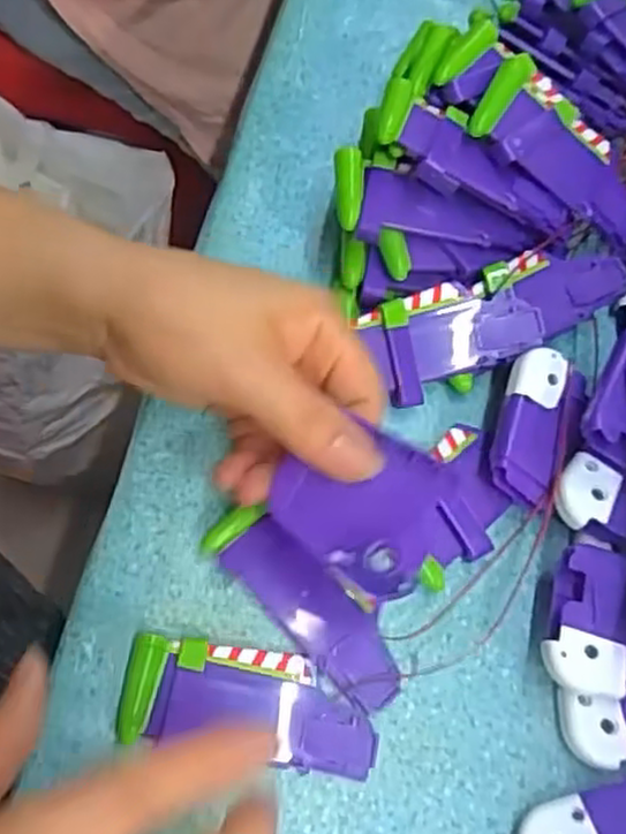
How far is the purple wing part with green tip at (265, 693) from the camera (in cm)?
29.0
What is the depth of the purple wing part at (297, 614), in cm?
30.7
